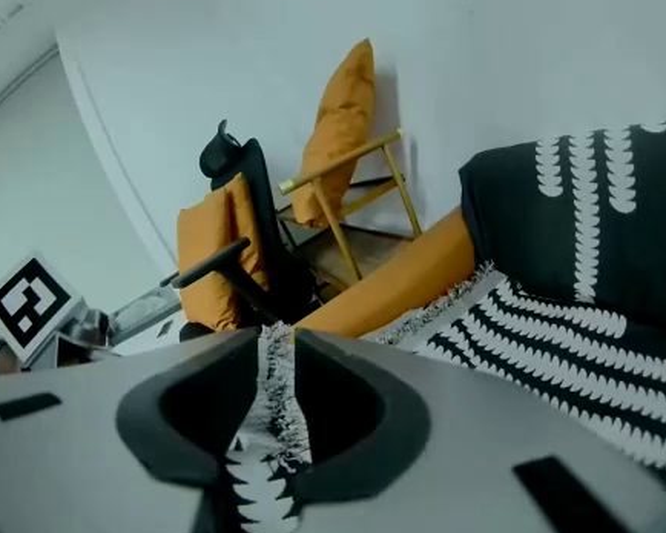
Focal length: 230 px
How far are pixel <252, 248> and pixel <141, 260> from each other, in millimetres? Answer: 819 mm.
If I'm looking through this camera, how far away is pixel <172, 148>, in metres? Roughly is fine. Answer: 0.87 m.
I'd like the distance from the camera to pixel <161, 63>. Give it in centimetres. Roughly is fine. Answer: 70 cm.
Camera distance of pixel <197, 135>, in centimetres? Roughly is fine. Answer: 89 cm.
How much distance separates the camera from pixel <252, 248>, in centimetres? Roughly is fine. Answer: 79 cm.
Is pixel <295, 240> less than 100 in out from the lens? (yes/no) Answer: Yes.
